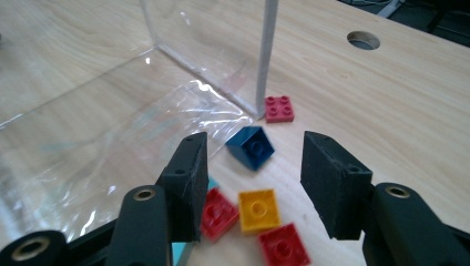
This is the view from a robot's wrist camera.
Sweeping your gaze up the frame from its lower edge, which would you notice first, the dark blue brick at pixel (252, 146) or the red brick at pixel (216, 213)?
the red brick
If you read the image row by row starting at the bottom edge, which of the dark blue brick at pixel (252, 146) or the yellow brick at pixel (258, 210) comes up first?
the yellow brick
